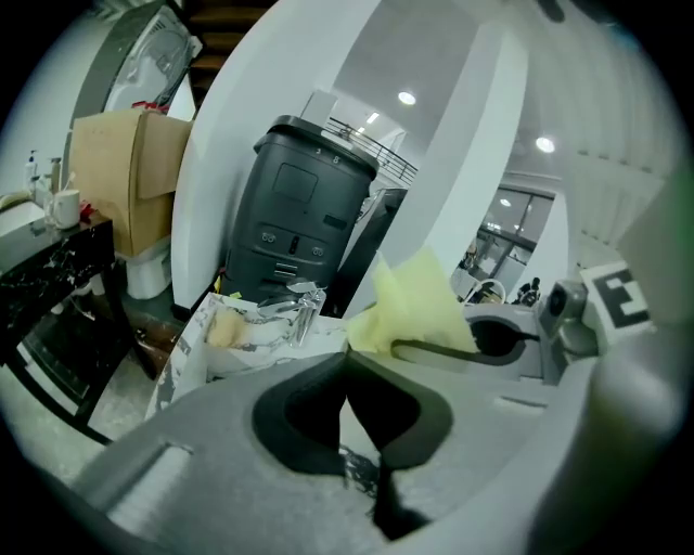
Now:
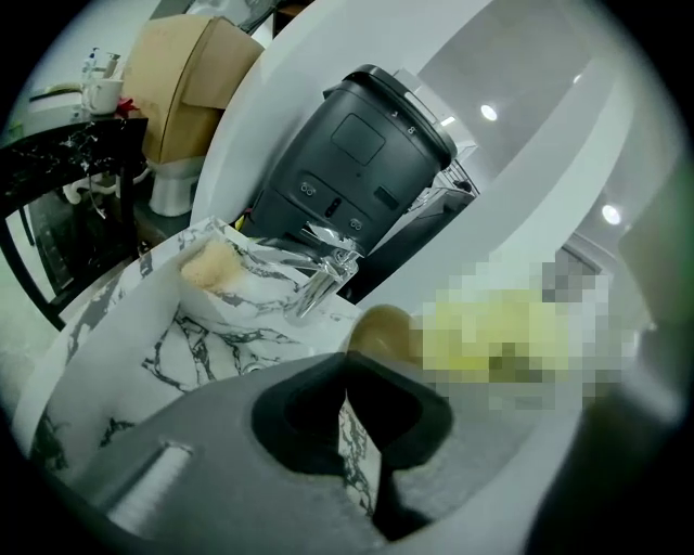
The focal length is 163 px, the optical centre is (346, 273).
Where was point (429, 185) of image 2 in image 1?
[367, 195]
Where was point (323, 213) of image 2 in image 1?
[287, 252]
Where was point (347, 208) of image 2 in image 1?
[306, 241]
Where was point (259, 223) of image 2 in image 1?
[236, 279]
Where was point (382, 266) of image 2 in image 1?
[354, 273]
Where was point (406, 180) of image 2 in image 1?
[345, 201]
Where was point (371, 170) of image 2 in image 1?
[314, 204]
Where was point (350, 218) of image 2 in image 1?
[311, 248]
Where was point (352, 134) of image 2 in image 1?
[289, 181]
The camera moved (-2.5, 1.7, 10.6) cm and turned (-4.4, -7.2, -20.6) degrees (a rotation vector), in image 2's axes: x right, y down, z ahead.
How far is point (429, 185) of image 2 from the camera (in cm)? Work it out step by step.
Match in image 1: (367, 195)
Lens distortion: too large to triangulate
Depth ≈ 64.2 cm
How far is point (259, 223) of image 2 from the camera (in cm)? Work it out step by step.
Match in image 1: (236, 279)
Lens distortion: too large to triangulate
Depth ≈ 64.8 cm
